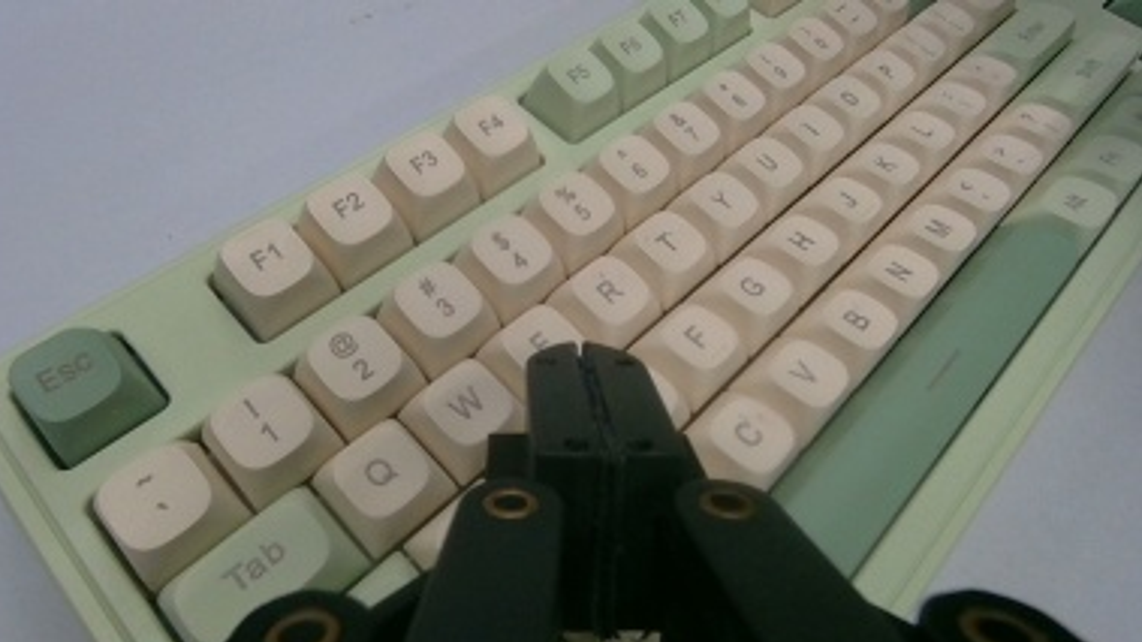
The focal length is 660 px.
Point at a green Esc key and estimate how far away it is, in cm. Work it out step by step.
Position in the image: (85, 390)
Opposite edges: (50, 339), (115, 436)
Size in the image = sqrt((115 - 50)^2 + (436 - 339)^2) = 117 px
Real size ≈ 1.9 cm
Depth = focal length * real size / size in the image = 660 * 1.9 / 117 = 10.7 cm
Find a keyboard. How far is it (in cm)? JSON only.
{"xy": [787, 194], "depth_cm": 15.2}
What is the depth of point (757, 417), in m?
0.119
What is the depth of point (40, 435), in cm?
11.1
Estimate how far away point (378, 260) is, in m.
0.132
